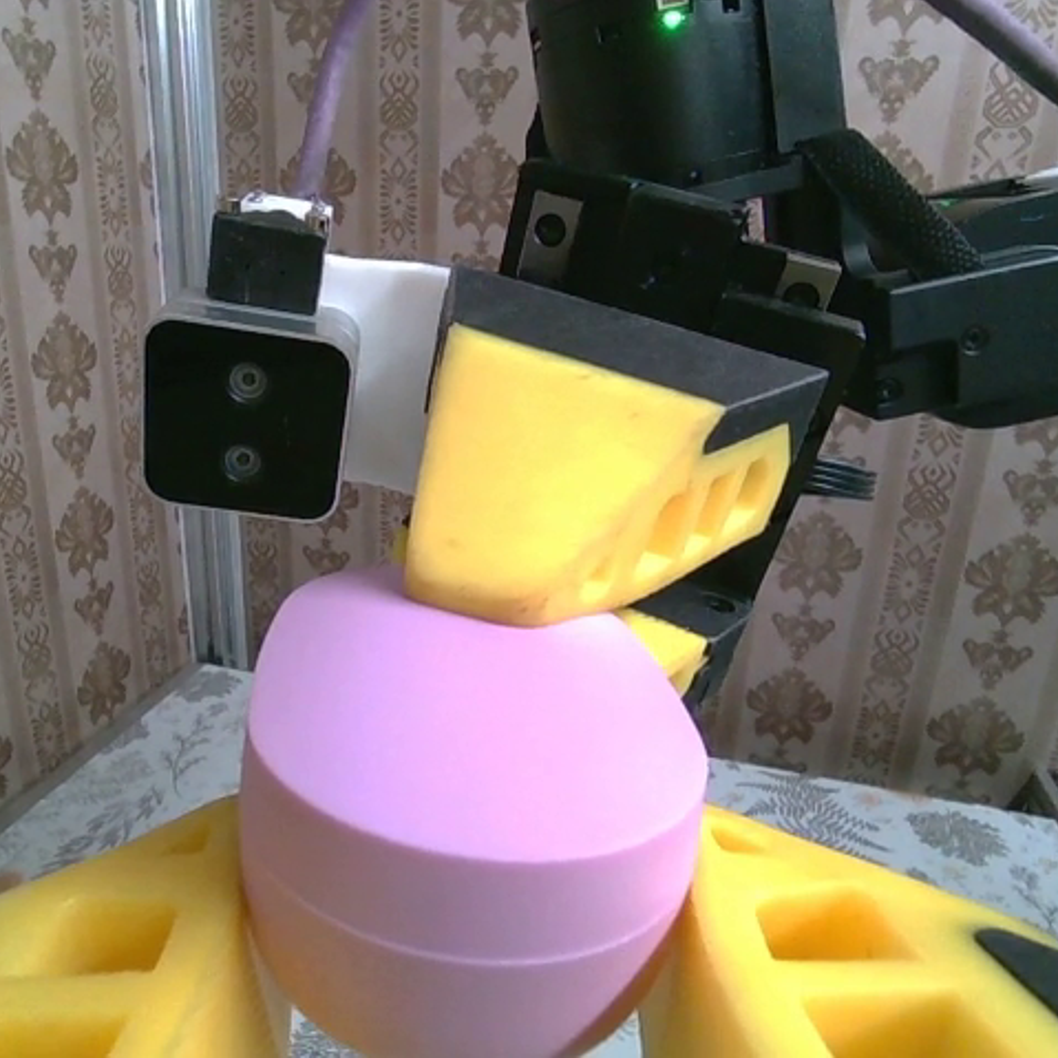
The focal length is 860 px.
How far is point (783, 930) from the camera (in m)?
0.071
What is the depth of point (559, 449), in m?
0.090
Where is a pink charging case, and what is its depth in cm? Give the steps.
Position in the image: (473, 794)
Endpoints: (242, 792), (694, 859)
Size in the image = √((694 − 242)² + (859 − 792)²) = 457 px
True size ≈ 3.6 cm
Depth = focal length × true size ÷ size in the image = 860 × 3.6 ÷ 457 = 6.8 cm
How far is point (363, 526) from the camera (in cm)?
79.4
